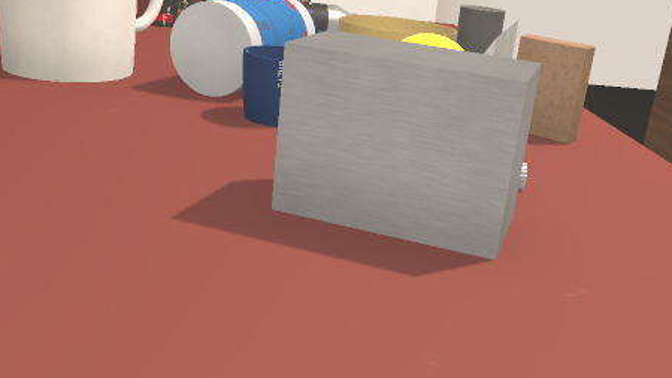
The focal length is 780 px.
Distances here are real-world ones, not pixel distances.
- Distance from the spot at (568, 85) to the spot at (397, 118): 0.24 m
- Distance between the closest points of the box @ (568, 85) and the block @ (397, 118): 0.17 m
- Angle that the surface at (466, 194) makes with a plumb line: 0°
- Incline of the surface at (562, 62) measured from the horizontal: 90°
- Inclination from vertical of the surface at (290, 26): 27°
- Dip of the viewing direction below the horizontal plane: 19°
